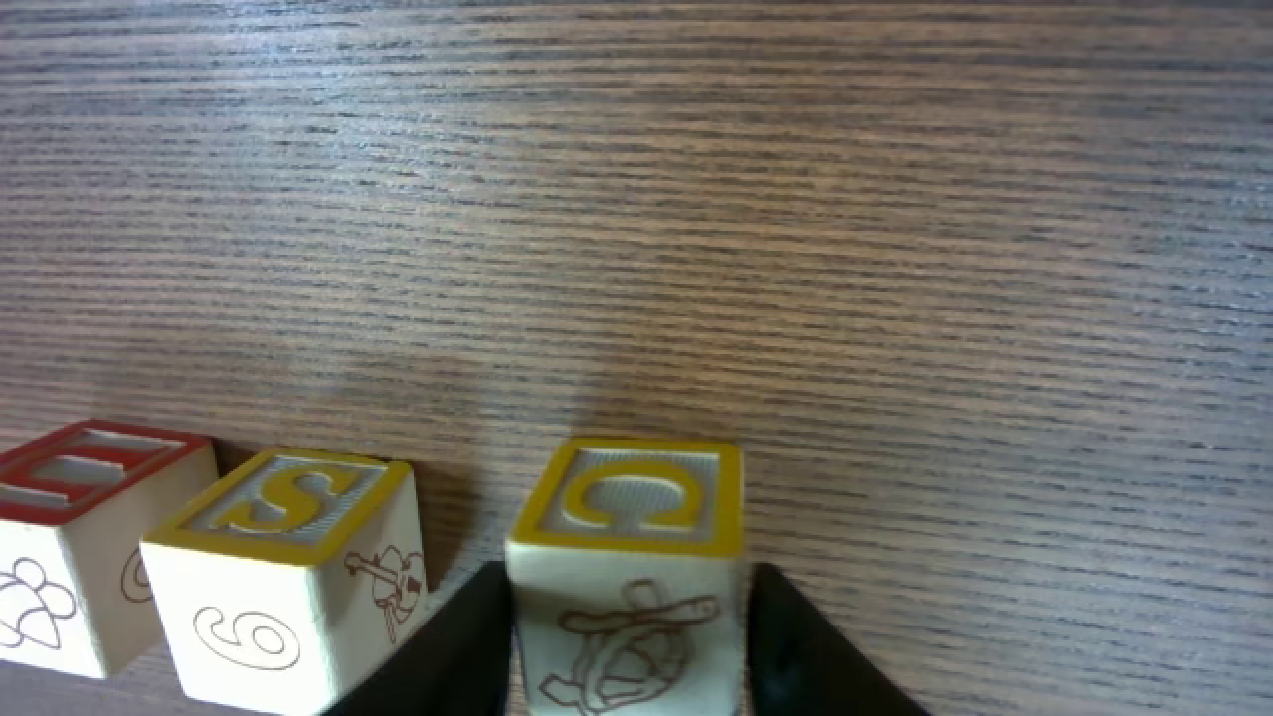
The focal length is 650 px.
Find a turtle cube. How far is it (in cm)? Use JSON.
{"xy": [625, 539], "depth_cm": 7.8}
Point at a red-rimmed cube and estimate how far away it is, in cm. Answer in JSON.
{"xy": [100, 478], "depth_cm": 10.7}
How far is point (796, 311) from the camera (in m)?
0.094
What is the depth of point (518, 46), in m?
0.088
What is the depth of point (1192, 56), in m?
0.075
